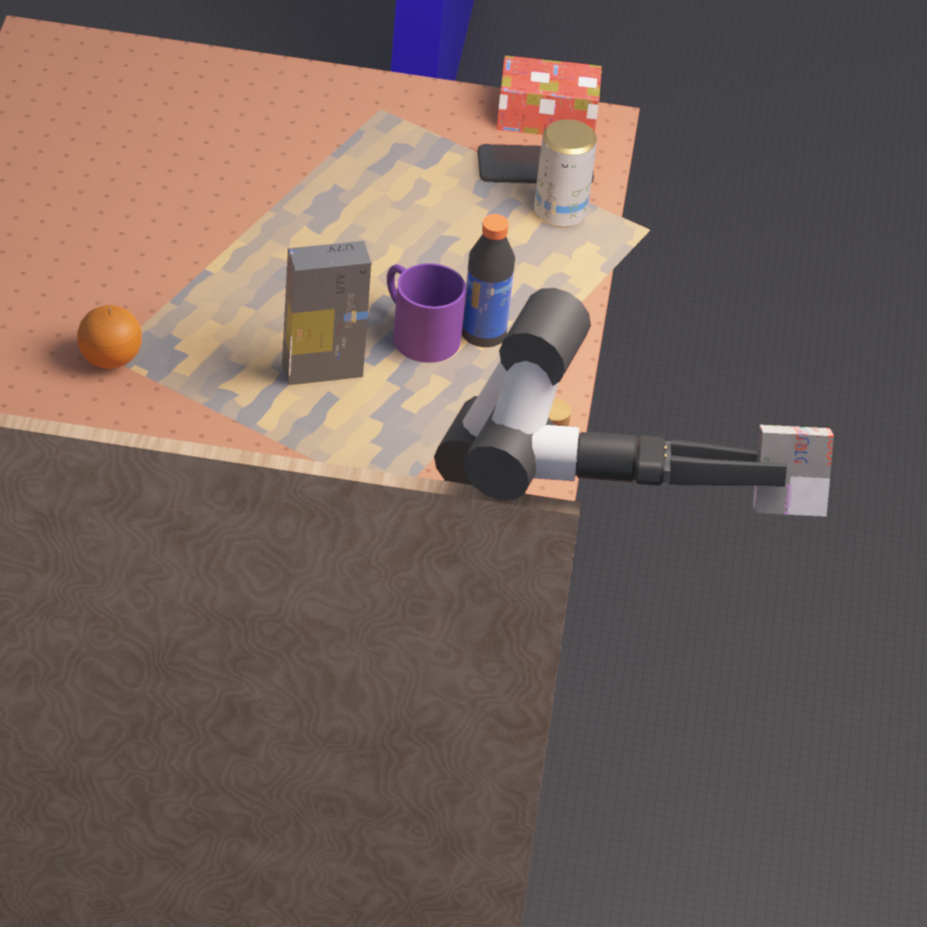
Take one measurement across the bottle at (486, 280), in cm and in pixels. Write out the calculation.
Physical size ≈ 5.3 cm
Endpoints: (467, 278), (512, 283)
Size in the image = √((512 - 467)² + (283 - 278)²) = 45 px
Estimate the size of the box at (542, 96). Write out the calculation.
Physical size ≈ 12.3 cm
Endpoints: (500, 92), (598, 103)
Size in the image = √((598 - 500)² + (103 - 92)²) = 99 px
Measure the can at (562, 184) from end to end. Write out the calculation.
Physical size ≈ 13.3 cm
Endpoints: (557, 226), (572, 120)
Size in the image = √((572 - 557)² + (226 - 120)²) = 107 px
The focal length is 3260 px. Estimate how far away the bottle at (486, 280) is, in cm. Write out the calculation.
Distance from the camera = focal length × physical size / size in the image = 3260 × 5.3 / 45 = 384.0 cm
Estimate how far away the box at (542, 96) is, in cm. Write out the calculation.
Distance from the camera = focal length × physical size / size in the image = 3260 × 12.3 / 99 = 405.0 cm
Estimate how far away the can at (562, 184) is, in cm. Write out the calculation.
Distance from the camera = focal length × physical size / size in the image = 3260 × 13.3 / 107 = 405.2 cm
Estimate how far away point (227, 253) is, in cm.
391.6
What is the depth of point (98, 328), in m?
3.708
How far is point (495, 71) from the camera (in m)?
5.463
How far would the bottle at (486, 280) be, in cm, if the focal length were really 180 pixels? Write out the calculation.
Distance from the camera = focal length × physical size / size in the image = 180 × 5.3 / 45 = 21.2 cm
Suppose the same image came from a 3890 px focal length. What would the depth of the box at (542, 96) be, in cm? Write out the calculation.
Distance from the camera = focal length × physical size / size in the image = 3890 × 12.3 / 99 = 483.3 cm
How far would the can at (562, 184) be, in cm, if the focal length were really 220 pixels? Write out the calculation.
Distance from the camera = focal length × physical size / size in the image = 220 × 13.3 / 107 = 27.3 cm
